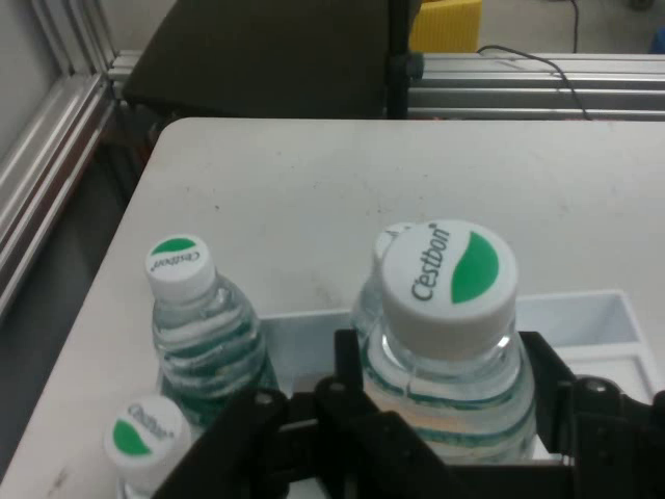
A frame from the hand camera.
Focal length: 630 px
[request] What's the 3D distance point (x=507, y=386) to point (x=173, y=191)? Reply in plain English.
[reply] I'd say 511 millimetres.
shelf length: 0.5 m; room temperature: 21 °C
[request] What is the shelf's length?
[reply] 0.5 m
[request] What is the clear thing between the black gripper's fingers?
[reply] It is a plastic water bottle.
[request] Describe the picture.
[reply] A black gripper is at a clear water bottle with a white and green cap, with more such bottles and a white tray on a white table.
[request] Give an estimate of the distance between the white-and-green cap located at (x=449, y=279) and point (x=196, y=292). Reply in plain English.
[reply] Looks like 193 millimetres.
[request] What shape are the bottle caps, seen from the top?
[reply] Round
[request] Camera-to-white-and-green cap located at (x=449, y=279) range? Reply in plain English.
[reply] Somewhere near 140 millimetres.
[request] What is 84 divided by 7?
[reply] 84 divided by 7 is 12.
